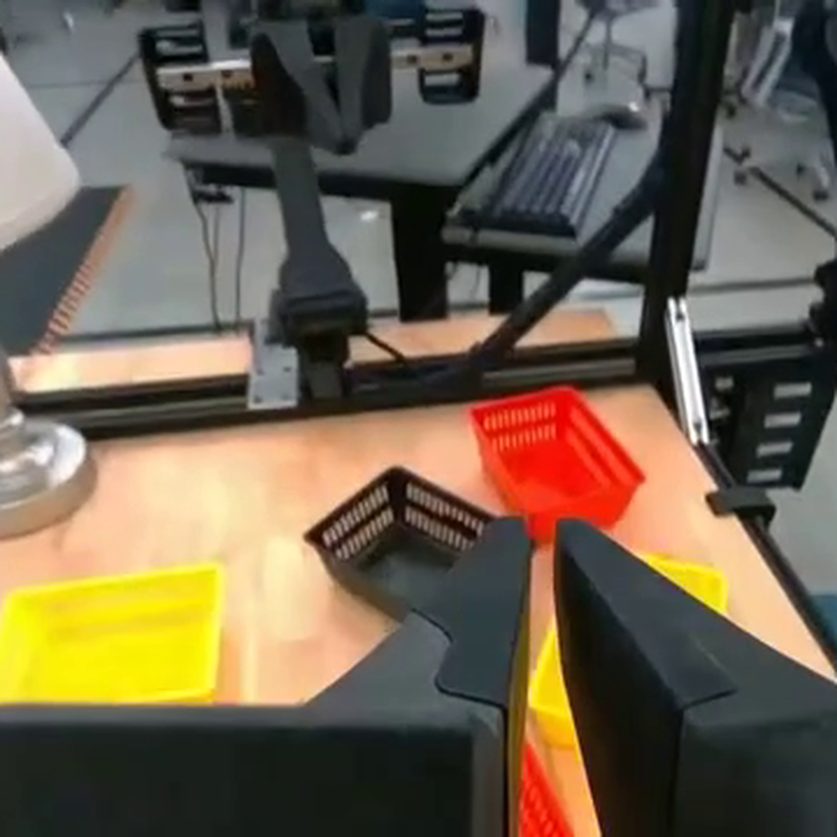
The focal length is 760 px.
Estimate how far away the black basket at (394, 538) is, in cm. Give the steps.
Real size ≈ 11.4 cm
Edges: (346, 590), (436, 486)
Apparent size = sqrt((436 - 346)^2 + (590 - 486)^2) = 138 px
Distance = focal length * real size / apparent size = 760 * 11.4 / 138 = 62.8 cm
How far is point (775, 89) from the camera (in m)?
3.559
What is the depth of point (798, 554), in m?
1.766
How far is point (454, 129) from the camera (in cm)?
111.8
